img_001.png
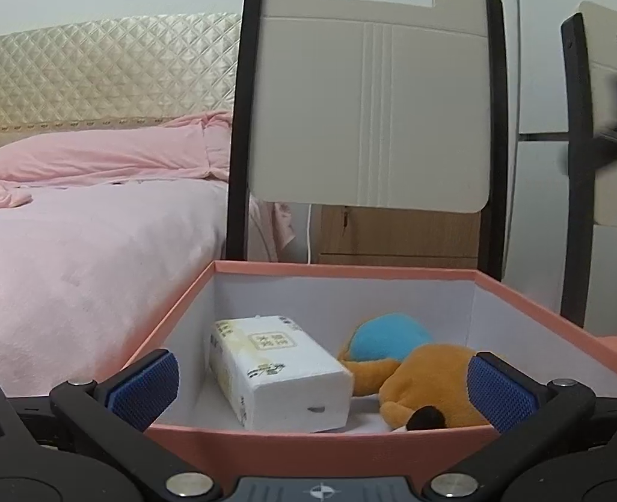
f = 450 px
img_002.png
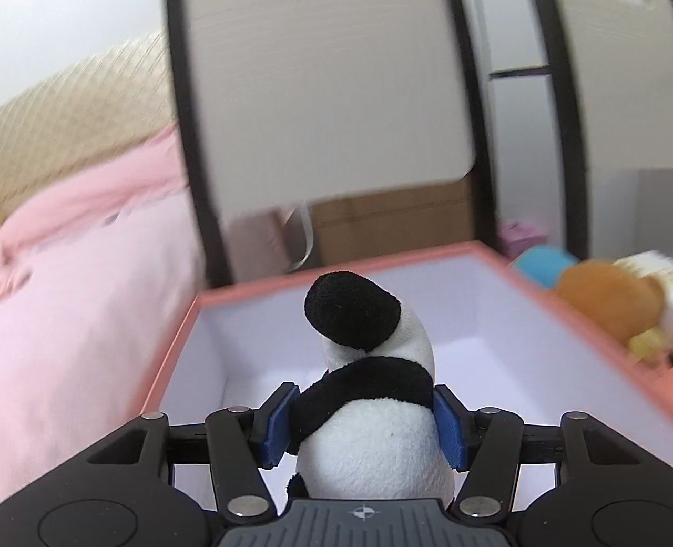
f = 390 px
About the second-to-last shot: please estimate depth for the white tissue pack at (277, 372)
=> The z-distance from the camera to the white tissue pack at (277, 372) is 34.3 cm.
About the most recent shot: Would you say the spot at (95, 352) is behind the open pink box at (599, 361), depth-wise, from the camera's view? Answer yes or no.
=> Yes
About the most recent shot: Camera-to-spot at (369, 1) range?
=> Seen from the camera, the spot at (369, 1) lies at a depth of 35.7 cm.
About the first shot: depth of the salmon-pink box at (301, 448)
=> The salmon-pink box at (301, 448) has a depth from the camera of 15.3 cm.
